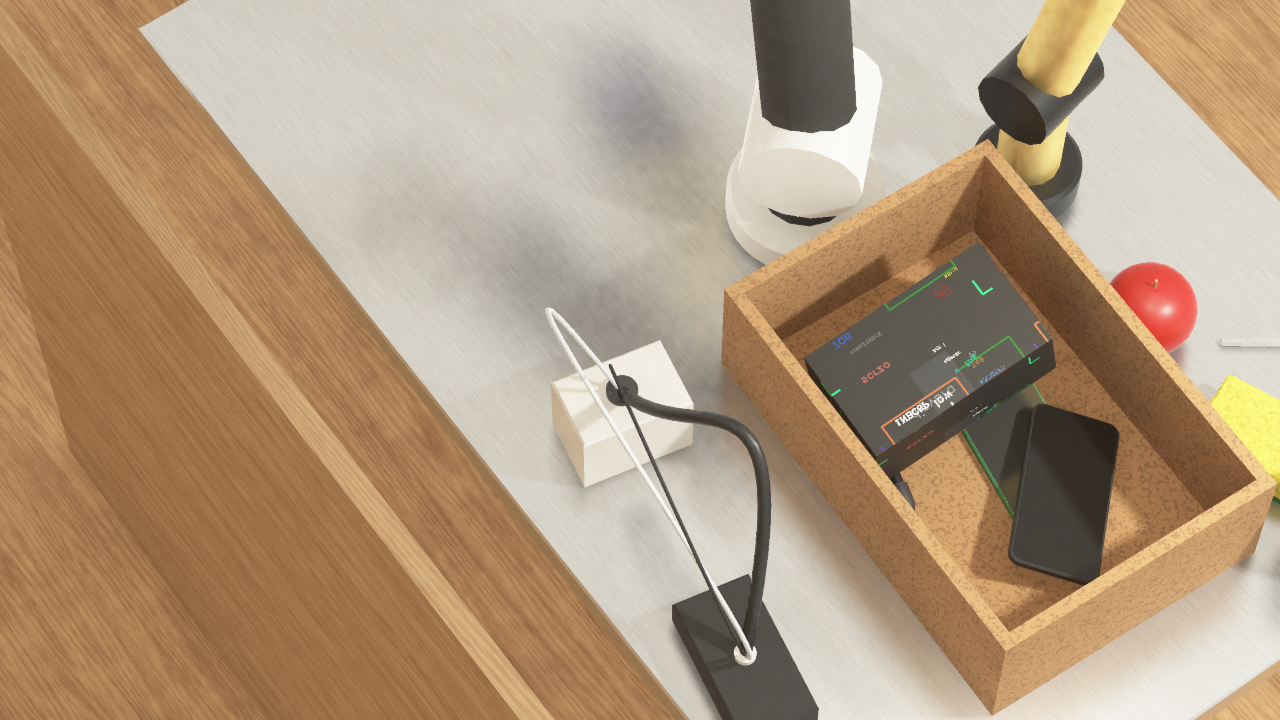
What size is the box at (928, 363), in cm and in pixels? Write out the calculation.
Real size: about 17.3 cm
Opposite edges: (844, 420), (1023, 300)
Size in the image = sqrt((1023 - 844)^2 + (420 - 300)^2) = 216 px
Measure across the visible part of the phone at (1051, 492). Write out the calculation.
Real size: about 7.6 cm
Opposite edges: (1018, 487), (1109, 501)
Size in the image = sqrt((1109 - 1018)^2 + (501 - 487)^2) = 92 px
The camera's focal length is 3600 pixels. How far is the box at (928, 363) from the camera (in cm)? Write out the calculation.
Depth = focal length * real size / size in the image = 3600 * 17.3 / 216 = 288.3 cm
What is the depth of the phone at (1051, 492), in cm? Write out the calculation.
Depth = focal length * real size / size in the image = 3600 * 7.6 / 92 = 297.4 cm
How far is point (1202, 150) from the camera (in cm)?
307.8
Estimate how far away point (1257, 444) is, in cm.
289.9
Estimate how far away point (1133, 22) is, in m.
3.902
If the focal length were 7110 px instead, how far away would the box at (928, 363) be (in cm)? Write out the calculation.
Depth = focal length * real size / size in the image = 7110 * 17.3 / 216 = 569.5 cm
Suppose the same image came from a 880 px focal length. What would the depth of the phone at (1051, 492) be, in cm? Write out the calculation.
Depth = focal length * real size / size in the image = 880 * 7.6 / 92 = 72.7 cm
